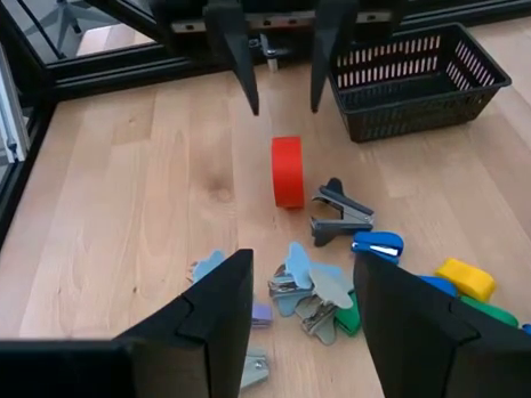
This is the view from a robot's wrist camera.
- end effector lateral offset to the black basket at pixel (416, 81): 0.152 m right
- the black basket at pixel (416, 81) up/down offset (gripper frame): 0.040 m up
- L/R offset from the gripper to the blue stapler at pixel (383, 243): 0.075 m right
- gripper approach distance the blue stapler at pixel (383, 243): 0.166 m
